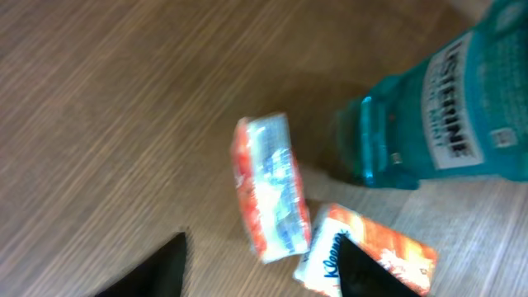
On screen, is the crinkled snack bag at x=274, y=210 positioned down or up compared with the white label at x=455, y=151? Down.
To put the teal bottle at x=435, y=126 at the crinkled snack bag at x=274, y=210, which way in the frame must it move? Answer with up or down. Down.
Which way along the image's horizontal axis does the crinkled snack bag at x=274, y=210 need to go to meet the teal bottle at x=435, y=126? Reply with left or right. Right.
hey, in this photo is the crinkled snack bag at x=274, y=210 on the left or right side of the white label at x=455, y=151? Left.
Moving 2 cm along the pointing direction, do the gripper's fingertips undershoot the white label at x=455, y=151? Answer yes or no. Yes.
